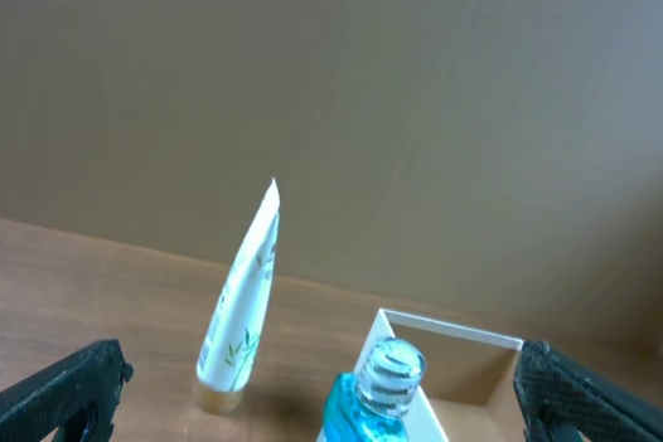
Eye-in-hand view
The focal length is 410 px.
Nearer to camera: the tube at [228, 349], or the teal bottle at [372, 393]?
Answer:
teal bottle
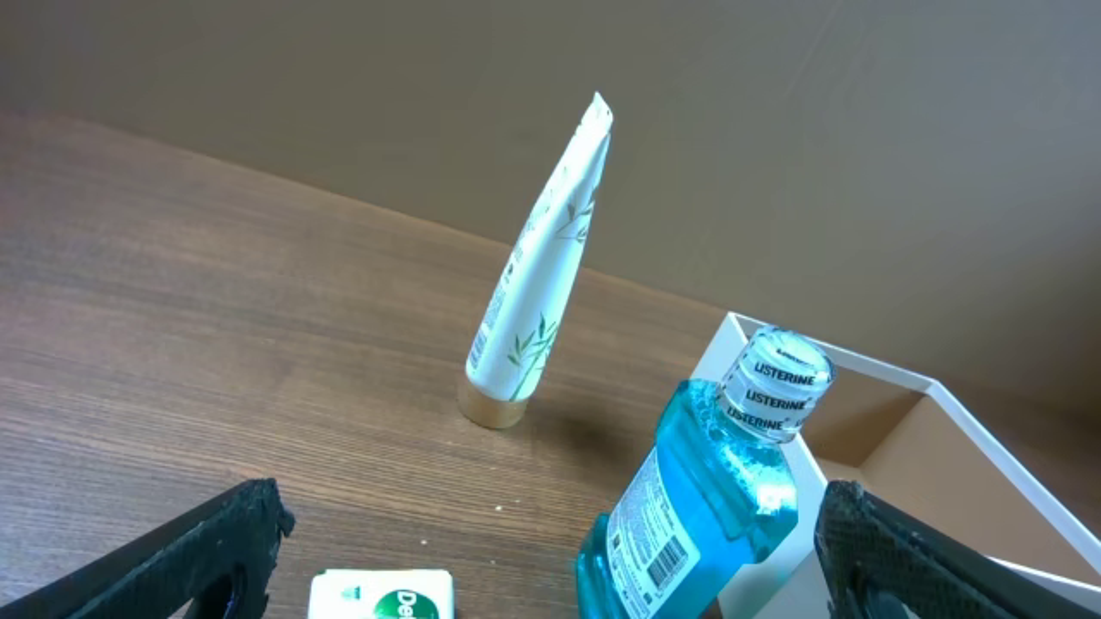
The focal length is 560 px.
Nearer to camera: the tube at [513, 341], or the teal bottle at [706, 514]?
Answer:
teal bottle
